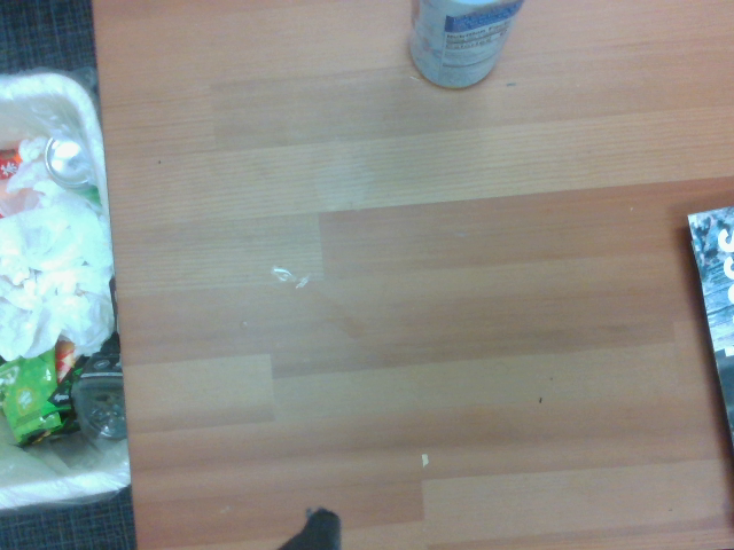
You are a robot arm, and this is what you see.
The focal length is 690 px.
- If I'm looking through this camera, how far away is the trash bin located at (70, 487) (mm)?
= 729
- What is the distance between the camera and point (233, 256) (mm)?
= 437
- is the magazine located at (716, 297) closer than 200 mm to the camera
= No
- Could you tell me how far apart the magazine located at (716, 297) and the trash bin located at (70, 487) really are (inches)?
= 25.1
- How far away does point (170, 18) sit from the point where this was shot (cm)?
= 43.9
